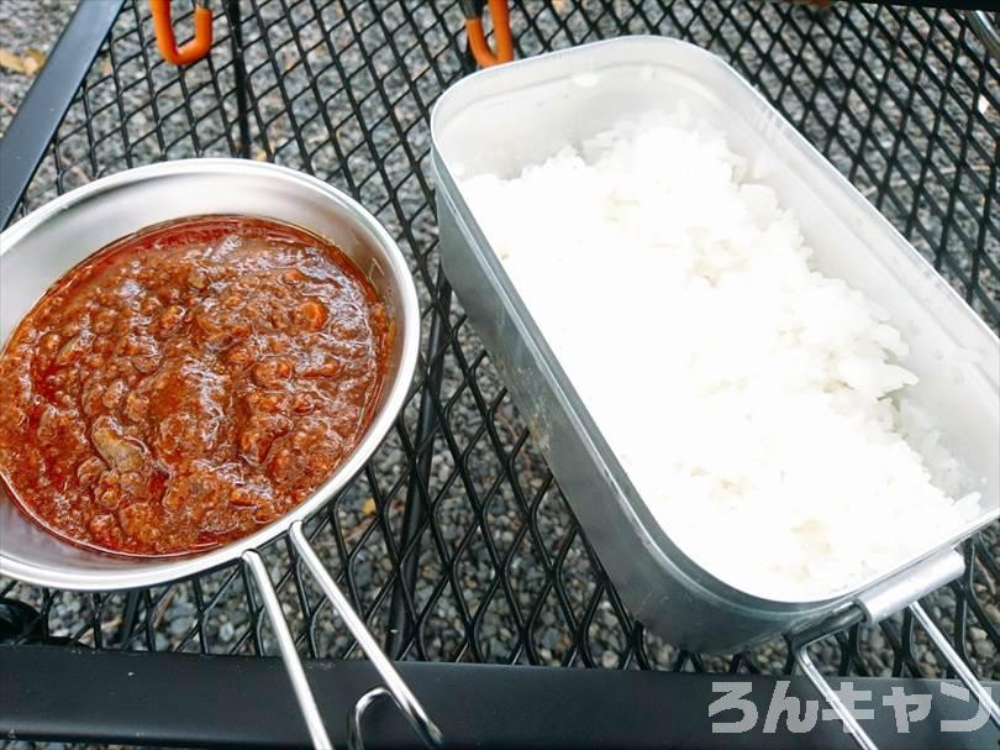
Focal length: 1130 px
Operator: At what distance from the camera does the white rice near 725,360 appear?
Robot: From where the picture was taken, the white rice near 725,360 is about 27 cm away.
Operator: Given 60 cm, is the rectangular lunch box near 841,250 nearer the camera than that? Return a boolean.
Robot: True
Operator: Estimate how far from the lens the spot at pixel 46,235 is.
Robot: The camera depth at the spot at pixel 46,235 is 26 cm.
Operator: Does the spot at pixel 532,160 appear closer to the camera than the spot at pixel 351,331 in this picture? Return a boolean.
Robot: False
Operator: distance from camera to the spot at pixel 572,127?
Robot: The estimated depth of the spot at pixel 572,127 from the camera is 32 cm.
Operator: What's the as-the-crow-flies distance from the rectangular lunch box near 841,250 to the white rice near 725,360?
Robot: Measured in 3D, the distance from the rectangular lunch box near 841,250 to the white rice near 725,360 is 4 cm.
